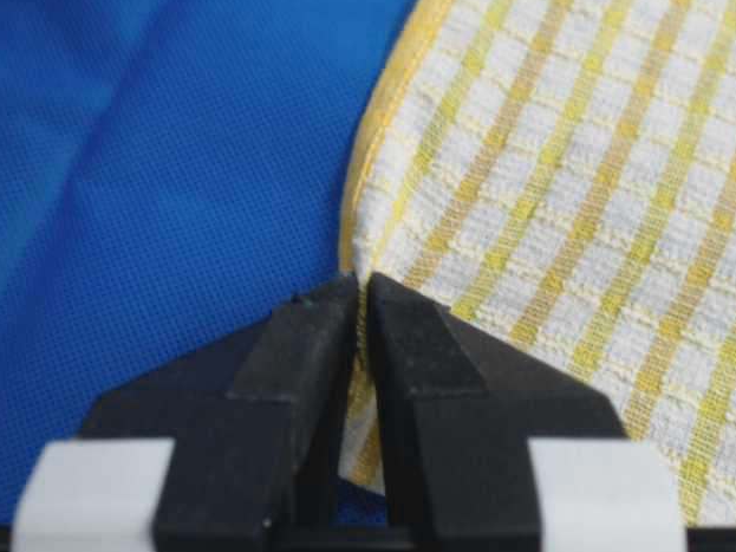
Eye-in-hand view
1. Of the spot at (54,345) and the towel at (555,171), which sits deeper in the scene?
the towel at (555,171)
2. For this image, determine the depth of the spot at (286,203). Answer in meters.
0.155 meters
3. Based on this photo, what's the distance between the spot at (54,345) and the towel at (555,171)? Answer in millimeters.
116 millimeters
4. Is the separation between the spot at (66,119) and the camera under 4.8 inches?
no
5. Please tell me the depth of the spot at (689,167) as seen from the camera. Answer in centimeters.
17.8 centimeters
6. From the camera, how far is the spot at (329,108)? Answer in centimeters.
16.7 centimeters
